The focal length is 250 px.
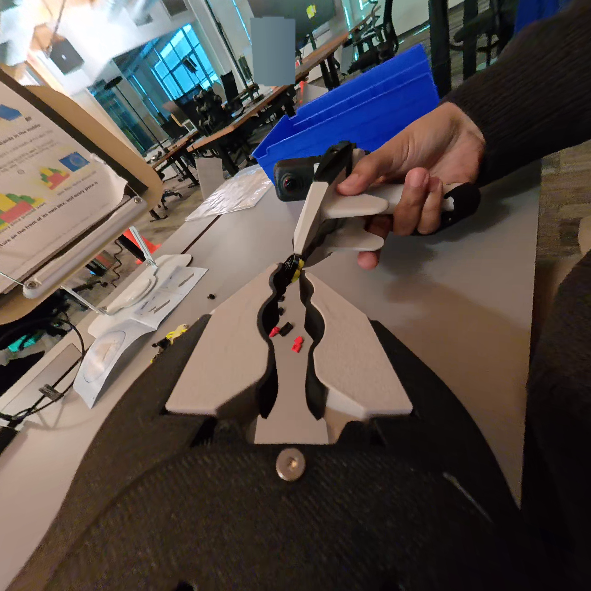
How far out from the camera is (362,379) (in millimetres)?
72

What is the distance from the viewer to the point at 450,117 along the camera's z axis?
0.673 ft

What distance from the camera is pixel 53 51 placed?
455.3cm

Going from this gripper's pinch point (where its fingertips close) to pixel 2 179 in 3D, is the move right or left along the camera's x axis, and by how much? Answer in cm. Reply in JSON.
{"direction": "left", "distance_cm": 40.1}

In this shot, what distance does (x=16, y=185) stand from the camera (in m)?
0.345

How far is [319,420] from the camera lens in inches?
7.57

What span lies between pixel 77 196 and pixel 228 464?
0.494m

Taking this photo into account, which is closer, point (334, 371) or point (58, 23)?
point (334, 371)

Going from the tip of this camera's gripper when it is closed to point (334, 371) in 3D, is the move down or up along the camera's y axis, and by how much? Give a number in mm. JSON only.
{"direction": "down", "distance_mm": 37}

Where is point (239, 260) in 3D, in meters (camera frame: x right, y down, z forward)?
(-0.097, -0.060, 0.427)

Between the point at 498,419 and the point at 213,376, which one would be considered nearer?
the point at 213,376

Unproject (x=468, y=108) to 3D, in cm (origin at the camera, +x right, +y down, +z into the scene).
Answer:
(14.3, -15.4, 20.5)

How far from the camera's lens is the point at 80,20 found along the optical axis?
4.464m

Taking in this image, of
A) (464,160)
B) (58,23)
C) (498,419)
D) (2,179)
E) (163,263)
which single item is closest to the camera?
(498,419)

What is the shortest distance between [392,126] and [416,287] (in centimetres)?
26.7

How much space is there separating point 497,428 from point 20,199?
57.8 centimetres

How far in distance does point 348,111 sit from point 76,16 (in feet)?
24.196

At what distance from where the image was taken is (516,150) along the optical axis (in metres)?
0.207

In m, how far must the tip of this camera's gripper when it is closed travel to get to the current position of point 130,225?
0.403

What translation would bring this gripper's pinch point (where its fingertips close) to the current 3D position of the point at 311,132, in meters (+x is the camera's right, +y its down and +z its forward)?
(0.026, -0.238, 0.233)

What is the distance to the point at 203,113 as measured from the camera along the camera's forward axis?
2197 mm

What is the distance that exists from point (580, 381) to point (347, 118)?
15.38 inches

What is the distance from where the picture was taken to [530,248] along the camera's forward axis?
207mm

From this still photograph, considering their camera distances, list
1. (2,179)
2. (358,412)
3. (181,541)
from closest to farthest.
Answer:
(181,541) < (358,412) < (2,179)

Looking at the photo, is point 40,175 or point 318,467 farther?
point 40,175

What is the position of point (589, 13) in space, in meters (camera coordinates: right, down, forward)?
(0.198, -0.189, 0.166)

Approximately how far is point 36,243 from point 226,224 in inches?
12.45
